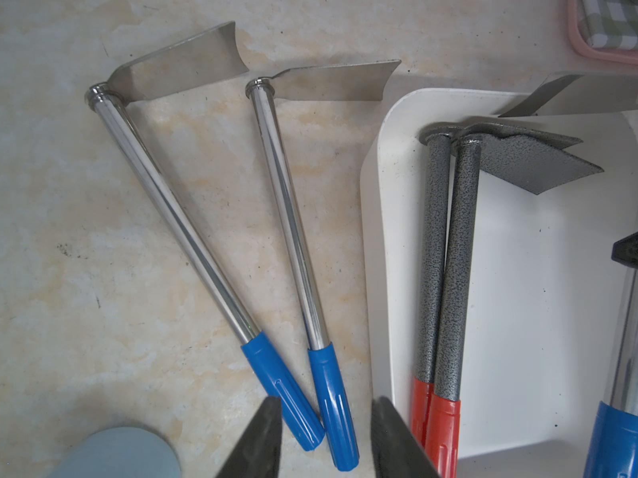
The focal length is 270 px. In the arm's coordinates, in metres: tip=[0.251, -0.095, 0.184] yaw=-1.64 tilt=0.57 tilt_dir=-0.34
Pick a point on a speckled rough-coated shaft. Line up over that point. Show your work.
Speckled rough-coated shaft: at (451, 319)
Going straight down, the gripper lands at: (285, 314)
Gap right in the image ~ 0.147 m
Gap up in the image ~ -0.001 m
Image right, in the arm's axes = (cos(yaw), sin(yaw)) = (cos(-1.64), sin(-1.64)) = (-0.069, -0.998)
Image up, in the arm's axes = (-sin(yaw), cos(yaw)) = (0.998, -0.069)
Move = gap right * image right + gap up * image up = 0.147 * (-0.069, -0.998) + (-0.001) * (0.998, -0.069) = (-0.011, -0.147) m
New position = tip + move = (0.251, -0.095) + (-0.011, -0.147) = (0.240, -0.242) m
Distance to move = sqrt((-0.011)**2 + (-0.147)**2) = 0.147 m
Lined up before the move (within 0.02 m)? 0.147 >= 0.02, so no
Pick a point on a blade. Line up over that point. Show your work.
Blade: at (202, 60)
Going straight down, the gripper lands at: (285, 314)
Gap right in the image ~ -0.076 m
Gap up in the image ~ 0.214 m
Image right, in the arm's axes = (cos(yaw), sin(yaw)) = (cos(-1.64), sin(-1.64)) = (-0.069, -0.998)
Image up, in the arm's axes = (-sin(yaw), cos(yaw)) = (0.998, -0.069)
Move = gap right * image right + gap up * image up = -0.076 * (-0.069, -0.998) + 0.214 * (0.998, -0.069) = (0.219, 0.061) m
New position = tip + move = (0.251, -0.095) + (0.219, 0.061) = (0.470, -0.034) m
Distance to move = sqrt(0.219**2 + 0.061**2) = 0.227 m
Lined up before the move (within 0.02 m)? 0.227 >= 0.02, so no
